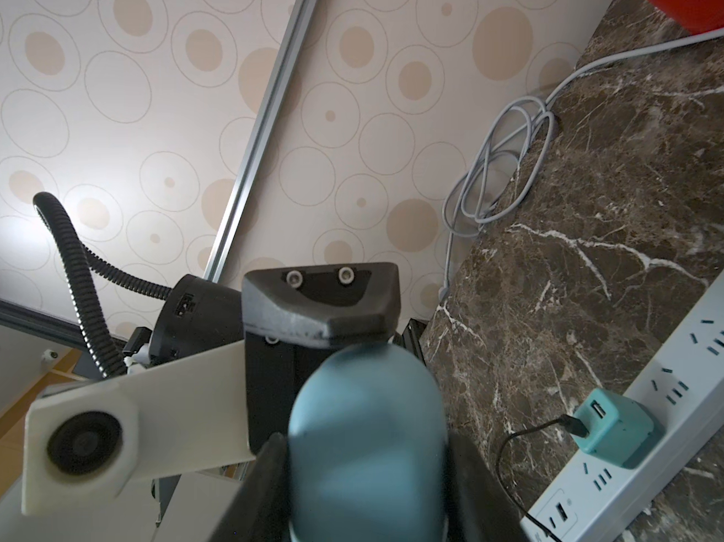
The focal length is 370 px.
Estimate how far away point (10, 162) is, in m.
0.66
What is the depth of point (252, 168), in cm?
65.4
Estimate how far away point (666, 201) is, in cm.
35.3
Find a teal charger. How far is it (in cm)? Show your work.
Location: (626, 431)
Opposite edges: (591, 455), (637, 402)
Span in the image = √((637 − 591)² + (455 − 402)²) = 70 px
True span ≈ 4.7 cm
Distance from the camera = focal length × true span / span in the image = 370 × 4.7 / 70 = 24.8 cm
